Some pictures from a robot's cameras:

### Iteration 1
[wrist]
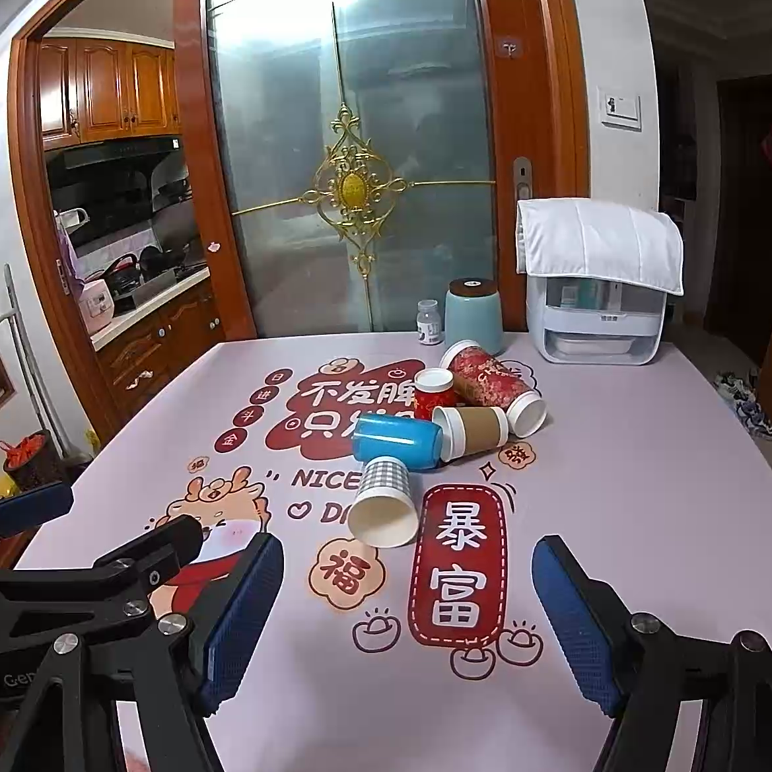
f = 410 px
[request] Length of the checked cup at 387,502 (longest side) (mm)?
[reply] Roughly 100 millimeters.

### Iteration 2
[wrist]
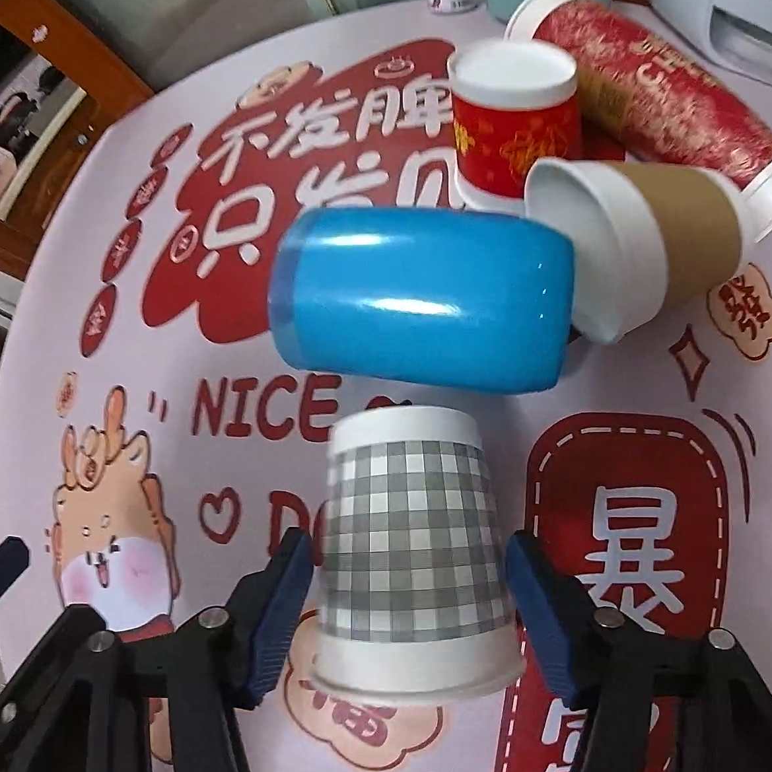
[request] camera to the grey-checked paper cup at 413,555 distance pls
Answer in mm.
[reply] It's roughly 106 millimeters from the lens.
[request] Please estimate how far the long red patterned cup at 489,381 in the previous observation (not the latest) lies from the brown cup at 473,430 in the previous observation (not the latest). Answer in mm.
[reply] 99 millimeters
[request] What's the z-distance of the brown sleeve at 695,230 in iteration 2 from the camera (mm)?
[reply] 101 millimeters.
